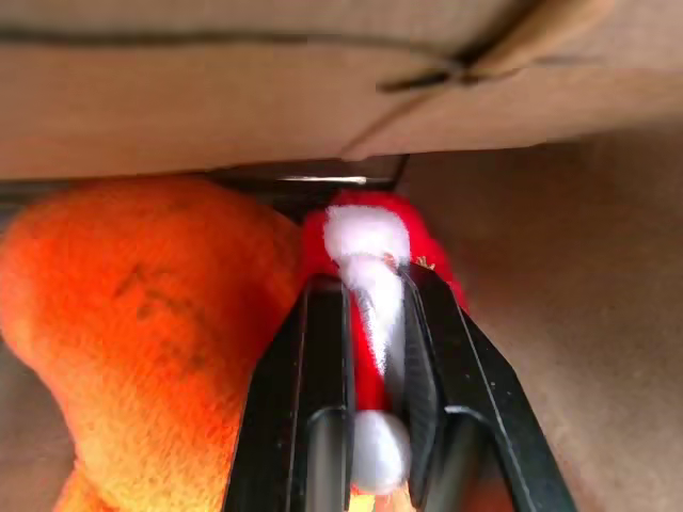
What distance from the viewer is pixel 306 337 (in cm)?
7.0

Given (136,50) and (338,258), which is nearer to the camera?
(136,50)

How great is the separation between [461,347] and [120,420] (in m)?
0.078

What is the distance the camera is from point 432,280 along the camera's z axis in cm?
8.5

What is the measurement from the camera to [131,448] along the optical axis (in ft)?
0.310

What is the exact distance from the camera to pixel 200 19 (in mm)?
59

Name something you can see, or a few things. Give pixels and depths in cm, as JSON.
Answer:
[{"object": "orange plush toy", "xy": [149, 321], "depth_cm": 10.0}, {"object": "red-and-white plush toy", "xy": [368, 228], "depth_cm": 9.5}]

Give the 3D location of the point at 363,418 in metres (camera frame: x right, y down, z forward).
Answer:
(0.005, 0.028, 0.072)

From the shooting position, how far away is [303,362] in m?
0.065

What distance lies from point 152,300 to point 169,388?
0.021m

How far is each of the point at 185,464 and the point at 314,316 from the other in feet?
0.166

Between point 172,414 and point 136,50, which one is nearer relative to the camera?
point 136,50

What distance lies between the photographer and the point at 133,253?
10.5 centimetres

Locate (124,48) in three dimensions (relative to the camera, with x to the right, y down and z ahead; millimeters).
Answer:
(-32, -31, 63)

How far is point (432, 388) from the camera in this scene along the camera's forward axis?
6.2 cm

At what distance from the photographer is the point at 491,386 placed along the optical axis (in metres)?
0.062

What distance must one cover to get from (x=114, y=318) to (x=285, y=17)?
7.7 centimetres
